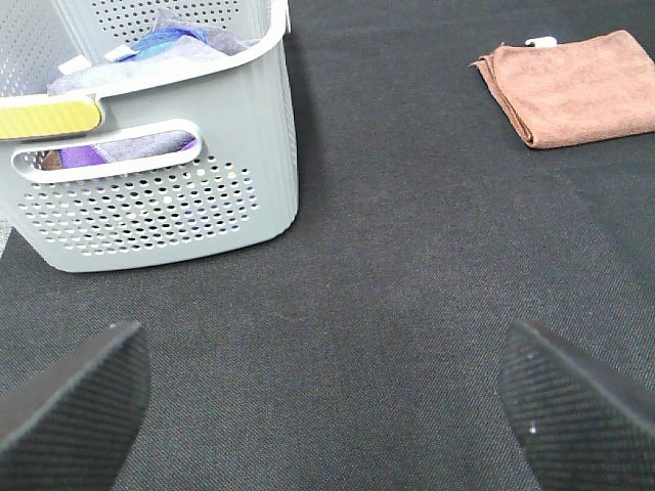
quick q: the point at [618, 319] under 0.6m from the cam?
yes

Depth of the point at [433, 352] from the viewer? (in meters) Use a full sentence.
Along the camera's viewing axis, the point at [433, 352] is 0.365m out.

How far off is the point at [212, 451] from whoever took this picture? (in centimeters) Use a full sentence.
The point at [212, 451] has a depth from the camera of 33.3cm.

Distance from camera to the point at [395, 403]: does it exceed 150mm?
yes

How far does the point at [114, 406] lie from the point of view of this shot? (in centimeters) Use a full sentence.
The point at [114, 406] sits 9.7cm from the camera.

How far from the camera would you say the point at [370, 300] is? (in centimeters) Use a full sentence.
Measured from the camera, the point at [370, 300] is 39.5cm away.

